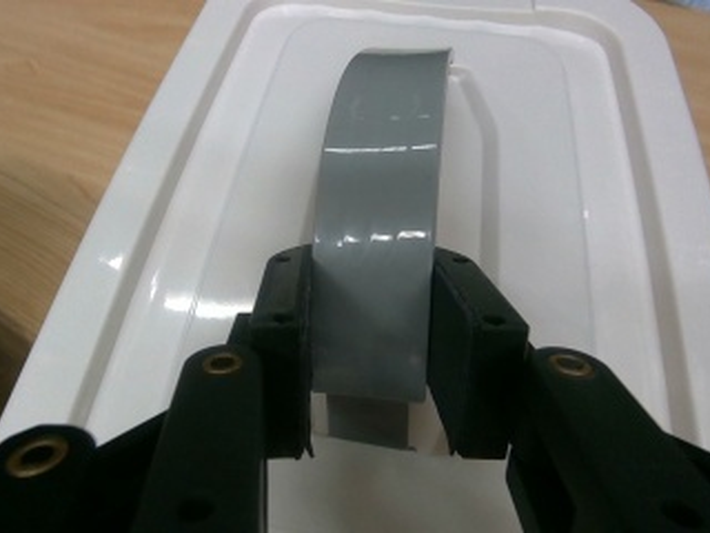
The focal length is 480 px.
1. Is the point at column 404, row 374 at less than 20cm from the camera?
Yes.
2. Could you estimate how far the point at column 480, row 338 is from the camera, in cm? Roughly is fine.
I'd estimate 8cm.
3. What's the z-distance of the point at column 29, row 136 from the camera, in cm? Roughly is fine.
25cm, roughly.
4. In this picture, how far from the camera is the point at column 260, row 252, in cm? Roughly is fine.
Depth: 20cm.
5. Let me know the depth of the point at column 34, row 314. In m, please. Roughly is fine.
About 0.21m.
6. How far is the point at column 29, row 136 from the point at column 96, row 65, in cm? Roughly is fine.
My estimate is 6cm.
